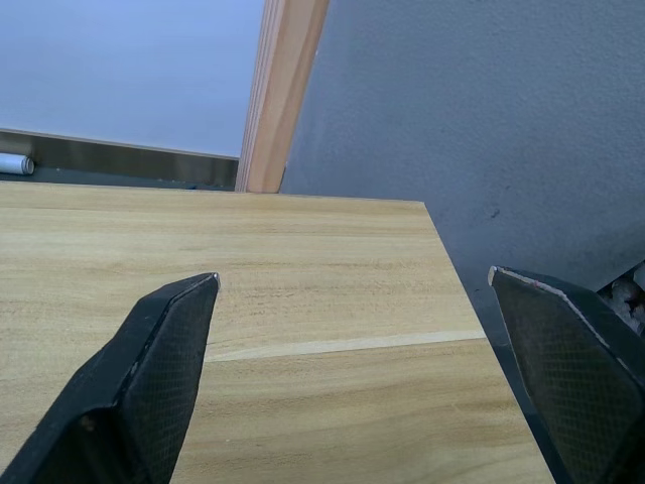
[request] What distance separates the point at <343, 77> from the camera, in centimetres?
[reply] roughly 41.6 cm
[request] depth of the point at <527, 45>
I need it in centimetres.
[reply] roughly 41.0 cm
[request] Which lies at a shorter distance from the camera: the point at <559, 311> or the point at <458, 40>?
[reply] the point at <559, 311>
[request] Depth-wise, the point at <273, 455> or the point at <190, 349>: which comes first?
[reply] the point at <190, 349>
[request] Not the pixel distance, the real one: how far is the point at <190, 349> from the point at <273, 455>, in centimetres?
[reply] roughly 7.4 cm
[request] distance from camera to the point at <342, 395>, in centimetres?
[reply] roughly 15.6 cm
